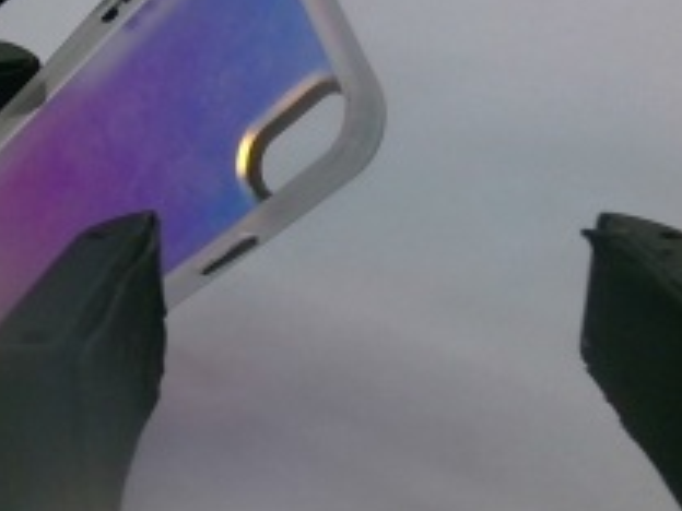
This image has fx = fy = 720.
I'm checking: the point at (621,21) further than 6in from the camera? True or false? True
How far is the point at (293,293) from where the picture was taken, in inches? 9.9in
Looking at this photo, what's the depth of the point at (529,93), in inches? 10.7in
camera to the point at (47,332) distance pls
(Unit: inches) 2.7in
The point at (316,332) is it farther from camera than the point at (90,312)? True or false? True
Is it more than 5in from the camera to the point at (375,168)? True or false? True
Between the point at (47,332) and the point at (90,312), how far is it, in inches? 0.2in
